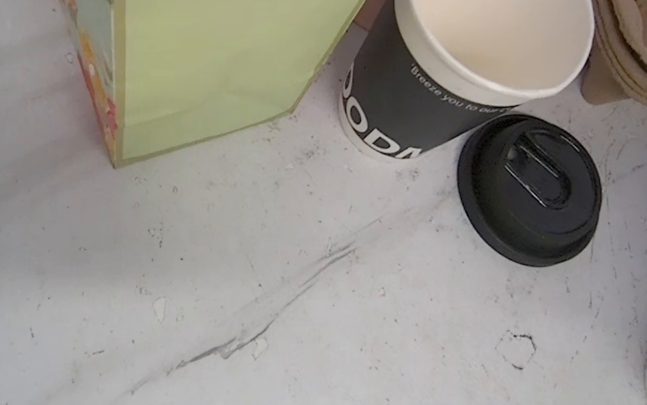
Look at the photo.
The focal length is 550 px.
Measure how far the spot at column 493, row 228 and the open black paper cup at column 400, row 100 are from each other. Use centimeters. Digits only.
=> 10.9
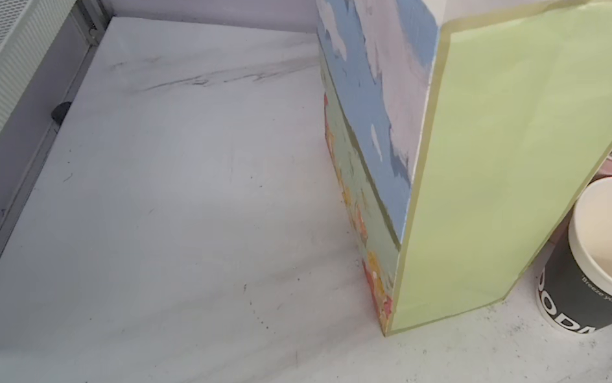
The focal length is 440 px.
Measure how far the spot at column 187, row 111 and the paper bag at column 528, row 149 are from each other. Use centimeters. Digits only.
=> 38.7
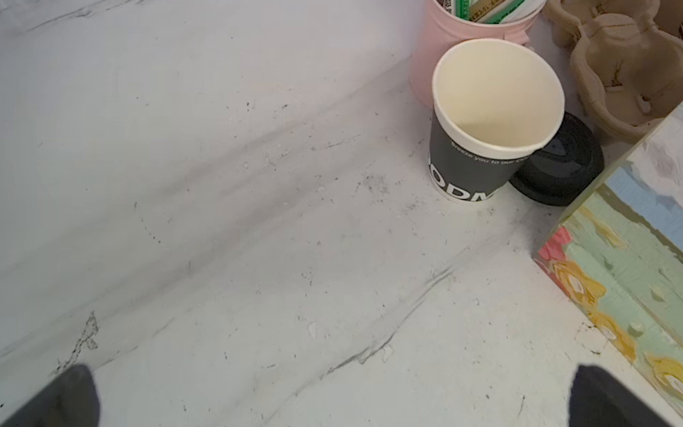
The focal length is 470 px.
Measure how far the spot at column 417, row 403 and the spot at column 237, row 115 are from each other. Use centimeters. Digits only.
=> 26.9
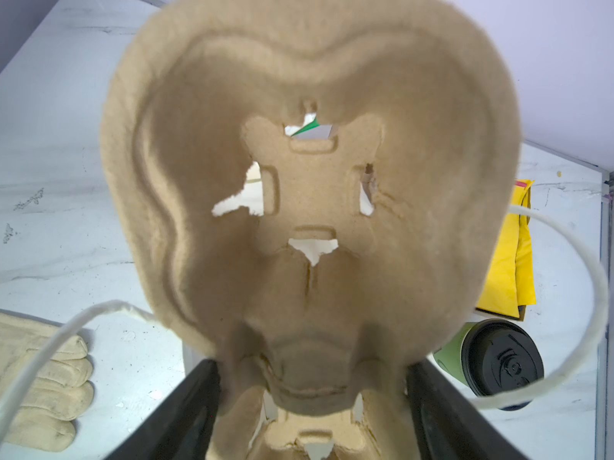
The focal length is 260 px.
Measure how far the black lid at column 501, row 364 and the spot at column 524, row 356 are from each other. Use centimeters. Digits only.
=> 2.9
